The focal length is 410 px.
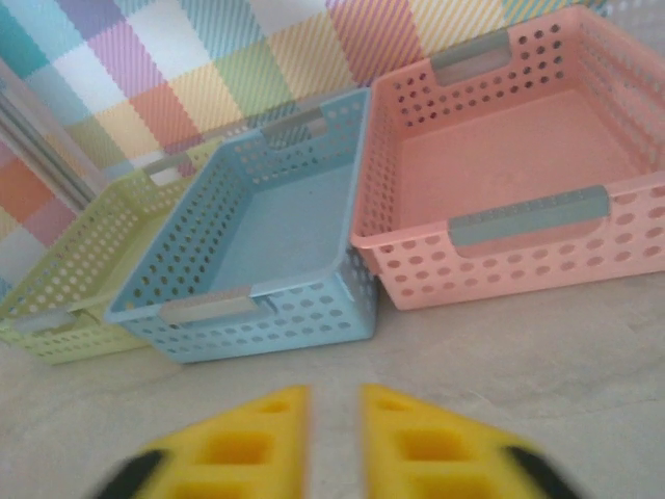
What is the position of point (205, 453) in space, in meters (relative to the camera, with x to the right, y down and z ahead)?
(-0.020, 0.033, 0.065)

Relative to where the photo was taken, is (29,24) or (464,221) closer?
(464,221)

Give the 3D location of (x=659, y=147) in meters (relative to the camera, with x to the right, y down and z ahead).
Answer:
(0.226, -0.071, 0.276)

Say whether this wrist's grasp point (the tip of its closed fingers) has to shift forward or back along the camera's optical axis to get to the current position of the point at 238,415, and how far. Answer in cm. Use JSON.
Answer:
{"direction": "back", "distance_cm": 1.8}

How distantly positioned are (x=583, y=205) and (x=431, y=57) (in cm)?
30.3

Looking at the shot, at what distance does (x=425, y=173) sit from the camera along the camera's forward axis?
42.9 centimetres

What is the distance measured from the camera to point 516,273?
0.859 feet

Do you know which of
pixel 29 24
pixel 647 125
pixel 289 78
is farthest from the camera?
pixel 29 24

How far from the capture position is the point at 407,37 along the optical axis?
1.489ft

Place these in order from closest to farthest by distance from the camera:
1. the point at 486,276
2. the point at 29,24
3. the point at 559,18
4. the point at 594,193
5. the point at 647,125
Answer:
1. the point at 594,193
2. the point at 486,276
3. the point at 647,125
4. the point at 559,18
5. the point at 29,24

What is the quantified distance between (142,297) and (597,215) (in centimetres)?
33.9

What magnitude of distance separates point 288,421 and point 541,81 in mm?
481

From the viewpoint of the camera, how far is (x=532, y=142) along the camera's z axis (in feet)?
1.28

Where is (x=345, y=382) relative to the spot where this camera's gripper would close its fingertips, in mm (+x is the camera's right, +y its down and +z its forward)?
(11, 57, 193)

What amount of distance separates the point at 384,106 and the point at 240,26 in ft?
0.68

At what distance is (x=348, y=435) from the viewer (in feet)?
0.84

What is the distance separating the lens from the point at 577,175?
33.4 cm

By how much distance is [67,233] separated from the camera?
20.71 inches

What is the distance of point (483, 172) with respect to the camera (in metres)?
0.39

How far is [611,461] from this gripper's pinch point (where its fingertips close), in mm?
178

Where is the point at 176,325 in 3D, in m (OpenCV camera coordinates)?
(-0.117, 0.058, 0.315)

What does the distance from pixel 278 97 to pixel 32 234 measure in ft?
1.73

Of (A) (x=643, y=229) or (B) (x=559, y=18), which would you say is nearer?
(A) (x=643, y=229)

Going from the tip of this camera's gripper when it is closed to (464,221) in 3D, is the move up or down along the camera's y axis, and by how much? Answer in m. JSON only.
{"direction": "up", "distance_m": 0.051}

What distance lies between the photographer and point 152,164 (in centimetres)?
58.9

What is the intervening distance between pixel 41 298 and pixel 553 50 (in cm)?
62.5

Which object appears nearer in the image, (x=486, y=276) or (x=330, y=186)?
(x=486, y=276)
